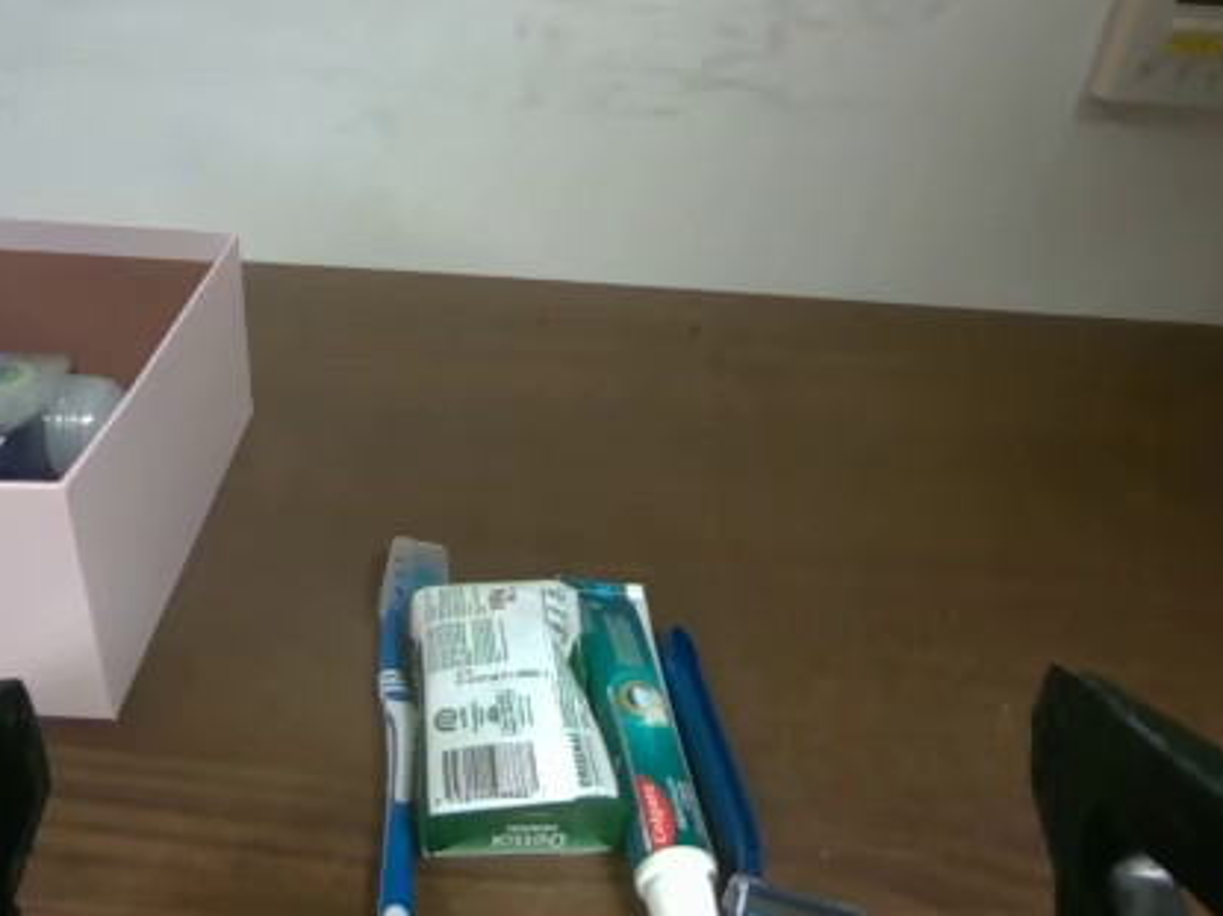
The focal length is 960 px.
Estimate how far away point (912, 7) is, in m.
0.542
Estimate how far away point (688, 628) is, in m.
0.351
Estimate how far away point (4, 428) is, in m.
0.364
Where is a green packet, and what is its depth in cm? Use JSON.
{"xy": [517, 796], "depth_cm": 25.1}
